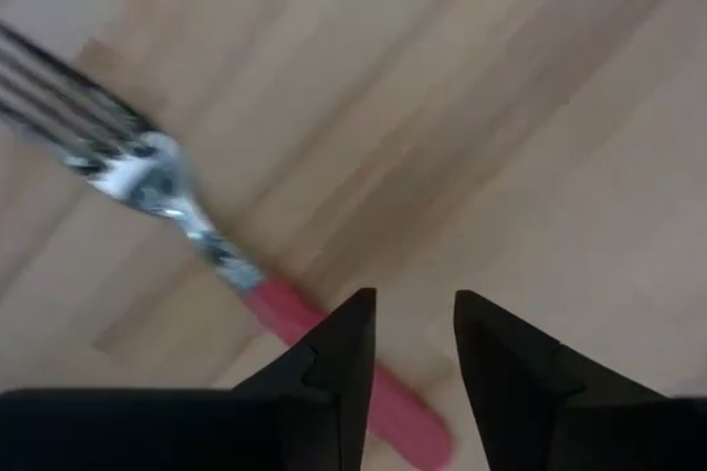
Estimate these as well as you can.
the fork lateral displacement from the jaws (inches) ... left 3.7
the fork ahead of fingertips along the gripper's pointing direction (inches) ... 1.2
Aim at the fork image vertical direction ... up
